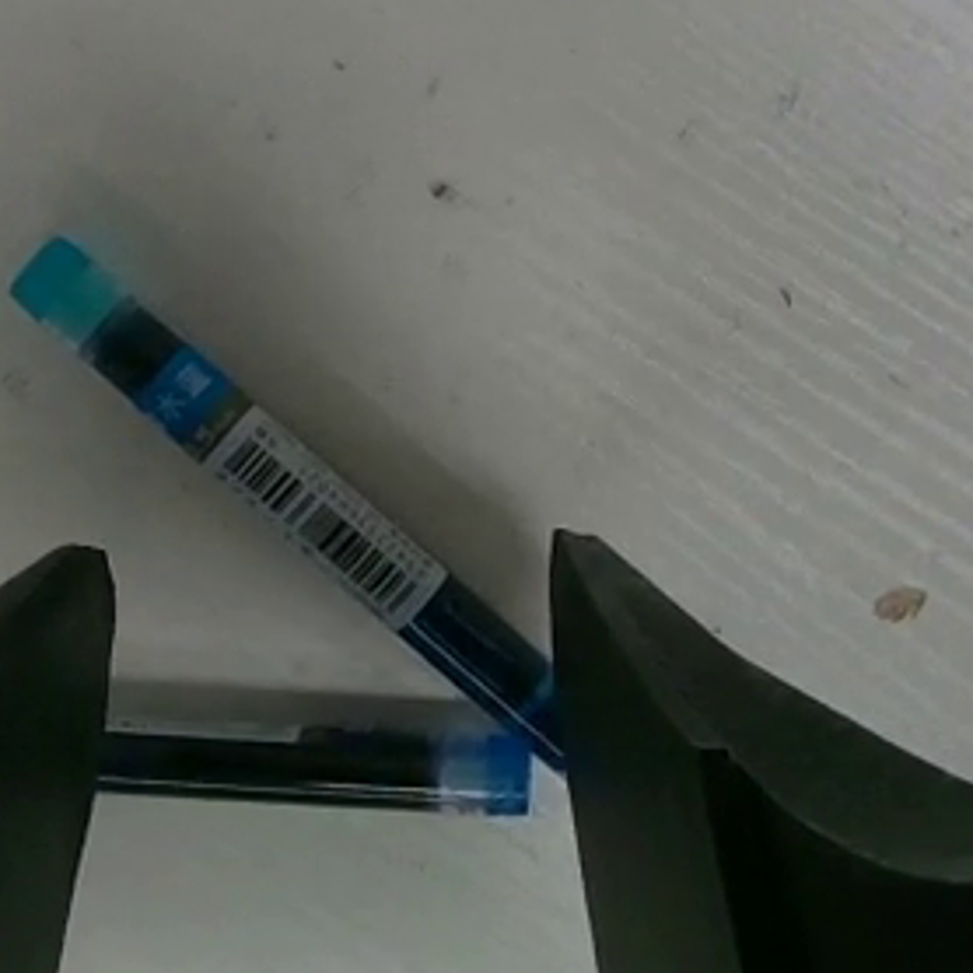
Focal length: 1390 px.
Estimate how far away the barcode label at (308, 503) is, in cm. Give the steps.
True size ~ 2.9 cm
Edges: (229, 435), (425, 604)
Size in pixels = sqrt((425 - 229)**2 + (604 - 435)**2) = 259 px
Depth = focal length * true size / size in pixels = 1390 * 2.9 / 259 = 15.6 cm
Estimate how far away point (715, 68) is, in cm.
14.5
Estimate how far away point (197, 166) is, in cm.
15.5
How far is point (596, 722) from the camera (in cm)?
12.2
